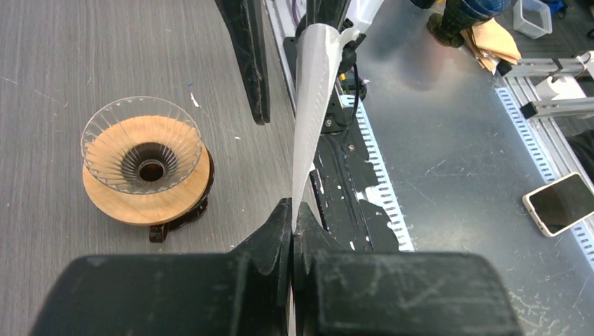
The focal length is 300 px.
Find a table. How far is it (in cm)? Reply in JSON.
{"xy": [56, 63], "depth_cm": 42.8}
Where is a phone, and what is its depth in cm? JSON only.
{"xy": [562, 203], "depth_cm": 55.5}
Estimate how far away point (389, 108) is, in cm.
55.4
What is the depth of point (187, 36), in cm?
50.6
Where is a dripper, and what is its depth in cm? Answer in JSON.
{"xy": [146, 157], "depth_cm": 31.4}
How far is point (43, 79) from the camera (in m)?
0.414
